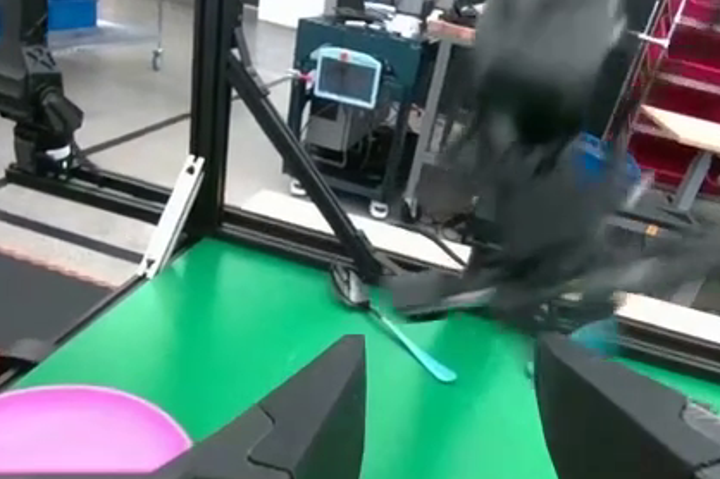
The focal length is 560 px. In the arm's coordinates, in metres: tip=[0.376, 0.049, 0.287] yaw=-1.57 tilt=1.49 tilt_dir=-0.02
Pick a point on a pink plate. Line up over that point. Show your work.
Pink plate: at (61, 429)
Where the gripper would land: below the image
Error right in the image ≈ -0.207 m
Error up in the image ≈ 0.214 m
Image right, in the arm's axes = (cos(yaw), sin(yaw)) = (cos(-1.57), sin(-1.57)) = (0.001, -1.000)
Image up, in the arm's axes = (-sin(yaw), cos(yaw)) = (1.000, 0.001)
Move = error right · image right + error up · image up = -0.207 · (0.001, -1.000) + 0.214 · (1.000, 0.001) = (0.214, 0.207) m
Target = tip + move = (0.376, 0.049) + (0.214, 0.207) = (0.590, 0.256) m
Length of the move = √(0.214² + 0.207²) = 0.298 m
Lined up to begin with (within 0.02 m)? 0.298 ≥ 0.02, so no
